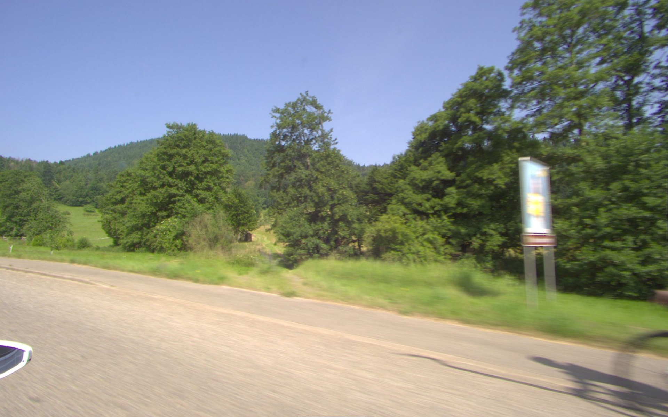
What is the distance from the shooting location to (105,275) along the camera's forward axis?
8.53m

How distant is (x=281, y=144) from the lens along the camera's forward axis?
121 feet

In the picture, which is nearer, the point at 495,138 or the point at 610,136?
the point at 610,136

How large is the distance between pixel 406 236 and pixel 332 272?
1758 cm

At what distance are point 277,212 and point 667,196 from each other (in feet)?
93.1

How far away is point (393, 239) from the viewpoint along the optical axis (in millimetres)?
26667

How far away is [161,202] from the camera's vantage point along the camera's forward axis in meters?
51.3

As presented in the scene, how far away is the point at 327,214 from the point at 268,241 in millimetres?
48569

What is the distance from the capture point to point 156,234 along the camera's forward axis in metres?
50.1

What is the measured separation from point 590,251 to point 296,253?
71.3ft

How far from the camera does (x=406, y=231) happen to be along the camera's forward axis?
2566 cm

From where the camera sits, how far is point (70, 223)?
71.8 m

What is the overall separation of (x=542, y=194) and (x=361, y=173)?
35.3 m

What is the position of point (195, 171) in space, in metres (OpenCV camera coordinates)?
(-20.55, -6.21, 50.31)

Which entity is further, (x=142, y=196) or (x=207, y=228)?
(x=142, y=196)

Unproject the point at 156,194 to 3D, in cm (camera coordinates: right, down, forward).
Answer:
(-2540, -274, 4882)

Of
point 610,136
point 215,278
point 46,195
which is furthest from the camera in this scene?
point 46,195

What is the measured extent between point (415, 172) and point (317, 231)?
10081 millimetres

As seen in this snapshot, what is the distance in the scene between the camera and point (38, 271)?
894cm

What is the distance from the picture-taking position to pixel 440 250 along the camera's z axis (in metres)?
25.2

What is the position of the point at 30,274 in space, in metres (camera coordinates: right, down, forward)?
(-7.73, 1.47, 8.70)

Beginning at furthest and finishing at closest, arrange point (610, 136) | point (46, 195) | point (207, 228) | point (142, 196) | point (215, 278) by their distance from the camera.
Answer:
point (46, 195), point (142, 196), point (207, 228), point (610, 136), point (215, 278)

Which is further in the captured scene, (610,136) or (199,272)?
(610,136)
